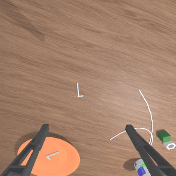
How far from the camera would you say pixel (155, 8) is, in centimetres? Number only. 24.9
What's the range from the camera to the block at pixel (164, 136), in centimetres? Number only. 35.6
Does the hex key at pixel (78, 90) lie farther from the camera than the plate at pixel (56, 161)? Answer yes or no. no
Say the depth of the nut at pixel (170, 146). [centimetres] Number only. 39.6
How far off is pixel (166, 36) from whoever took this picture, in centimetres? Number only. 27.0
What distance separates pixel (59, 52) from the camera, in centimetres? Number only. 26.3
